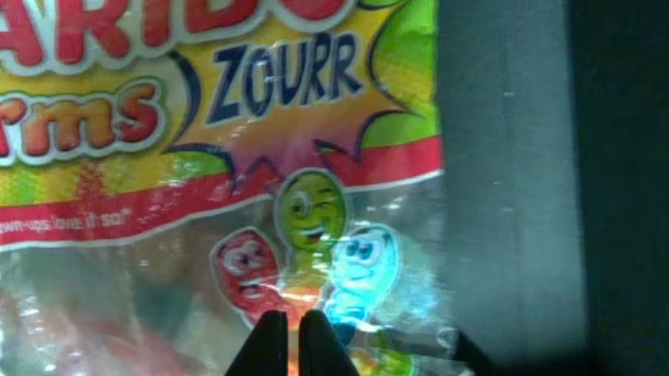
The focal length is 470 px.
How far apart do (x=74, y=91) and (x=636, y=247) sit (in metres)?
0.138

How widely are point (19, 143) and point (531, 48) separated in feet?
0.427

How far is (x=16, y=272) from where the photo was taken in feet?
0.324

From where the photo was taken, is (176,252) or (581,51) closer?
(176,252)

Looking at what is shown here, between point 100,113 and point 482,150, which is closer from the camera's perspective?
point 100,113

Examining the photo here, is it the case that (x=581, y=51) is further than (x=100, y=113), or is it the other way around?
(x=581, y=51)

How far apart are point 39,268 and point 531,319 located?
13.2cm

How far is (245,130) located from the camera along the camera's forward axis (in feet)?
0.335

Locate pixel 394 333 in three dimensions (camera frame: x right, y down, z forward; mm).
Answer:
(15, 36, 121)

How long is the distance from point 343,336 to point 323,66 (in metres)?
0.064

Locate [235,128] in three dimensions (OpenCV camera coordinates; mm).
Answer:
(-22, -13, 102)

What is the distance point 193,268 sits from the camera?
107mm

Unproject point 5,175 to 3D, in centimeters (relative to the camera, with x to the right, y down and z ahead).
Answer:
(-7.1, -0.3, 9.5)

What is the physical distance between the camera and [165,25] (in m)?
0.096

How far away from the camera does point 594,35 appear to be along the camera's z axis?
0.405 feet

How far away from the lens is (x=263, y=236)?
0.356 ft

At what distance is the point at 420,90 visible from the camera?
0.112 metres

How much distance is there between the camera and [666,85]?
0.352ft

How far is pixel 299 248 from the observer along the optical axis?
0.110m

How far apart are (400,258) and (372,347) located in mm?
23

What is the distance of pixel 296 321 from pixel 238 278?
1.7 centimetres
